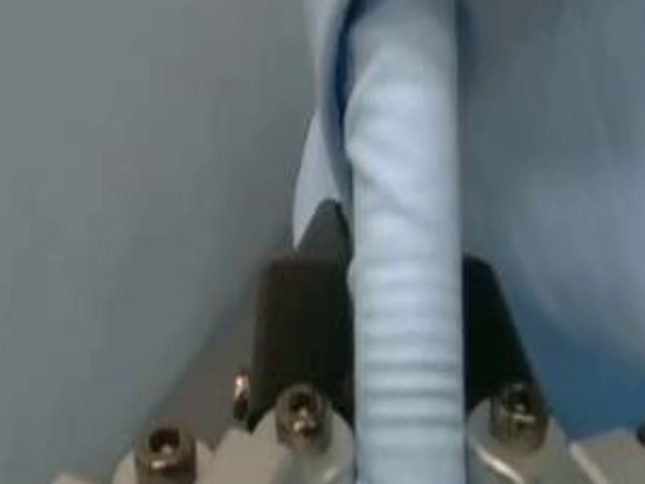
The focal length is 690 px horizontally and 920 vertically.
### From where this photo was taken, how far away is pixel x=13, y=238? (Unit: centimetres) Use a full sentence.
The estimated depth of pixel x=13, y=238 from the camera is 53.2 centimetres.

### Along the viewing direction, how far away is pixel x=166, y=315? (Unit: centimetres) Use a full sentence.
The picture puts pixel x=166, y=315 at a depth of 66.0 centimetres.

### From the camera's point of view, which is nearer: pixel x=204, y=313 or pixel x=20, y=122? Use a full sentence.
Of pixel x=204, y=313 and pixel x=20, y=122, the lower depth value goes to pixel x=20, y=122.

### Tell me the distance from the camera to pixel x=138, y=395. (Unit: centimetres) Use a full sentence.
The camera depth at pixel x=138, y=395 is 63.7 centimetres.

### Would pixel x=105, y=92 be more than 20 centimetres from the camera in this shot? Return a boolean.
True

